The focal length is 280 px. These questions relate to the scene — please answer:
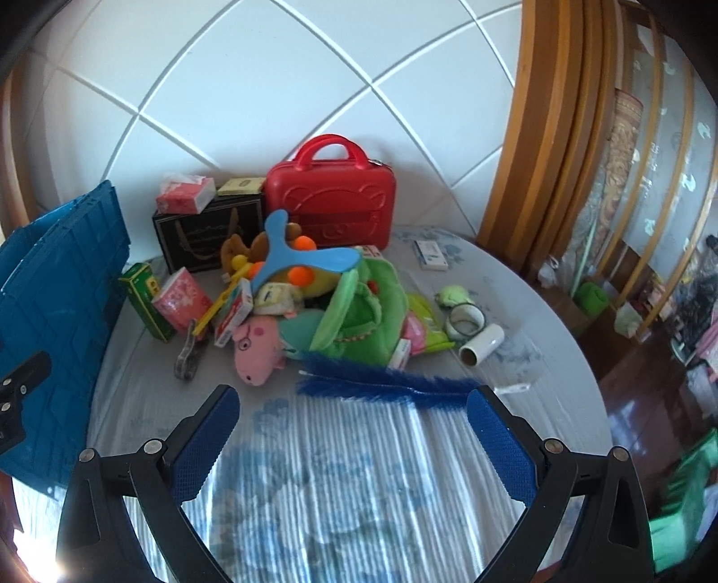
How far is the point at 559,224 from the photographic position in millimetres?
806

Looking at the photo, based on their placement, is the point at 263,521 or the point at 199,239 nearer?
the point at 263,521

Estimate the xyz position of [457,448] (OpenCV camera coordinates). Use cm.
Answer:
(15.8, 22.1, 36.8)

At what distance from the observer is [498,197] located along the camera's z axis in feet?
2.49

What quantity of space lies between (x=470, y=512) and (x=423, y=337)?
0.991 ft

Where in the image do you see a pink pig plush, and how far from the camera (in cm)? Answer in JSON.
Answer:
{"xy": [258, 348], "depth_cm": 40.9}

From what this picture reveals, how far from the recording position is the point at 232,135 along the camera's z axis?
53.7 centimetres

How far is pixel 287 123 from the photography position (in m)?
0.56

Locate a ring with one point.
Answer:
(467,321)

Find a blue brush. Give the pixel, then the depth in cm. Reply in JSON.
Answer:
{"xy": [386, 386], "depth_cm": 40.5}

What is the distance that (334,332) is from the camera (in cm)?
37.8

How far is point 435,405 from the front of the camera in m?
0.42

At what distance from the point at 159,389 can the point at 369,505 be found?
40.3 cm

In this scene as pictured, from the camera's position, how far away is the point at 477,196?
840 mm

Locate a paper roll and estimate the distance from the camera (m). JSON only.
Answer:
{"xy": [483, 343], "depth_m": 0.471}

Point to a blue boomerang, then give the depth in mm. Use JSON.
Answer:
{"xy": [305, 260], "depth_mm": 436}

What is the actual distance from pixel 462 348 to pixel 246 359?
37.7cm

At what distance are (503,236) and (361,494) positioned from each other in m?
0.90

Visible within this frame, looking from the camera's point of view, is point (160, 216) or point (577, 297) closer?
point (160, 216)

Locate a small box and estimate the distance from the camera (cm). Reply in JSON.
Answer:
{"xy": [431, 260], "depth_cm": 69.3}

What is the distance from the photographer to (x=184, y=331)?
444mm

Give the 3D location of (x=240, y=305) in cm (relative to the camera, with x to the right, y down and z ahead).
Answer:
(-17.8, -0.2, 40.7)

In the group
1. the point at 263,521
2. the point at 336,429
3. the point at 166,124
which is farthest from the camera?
the point at 166,124
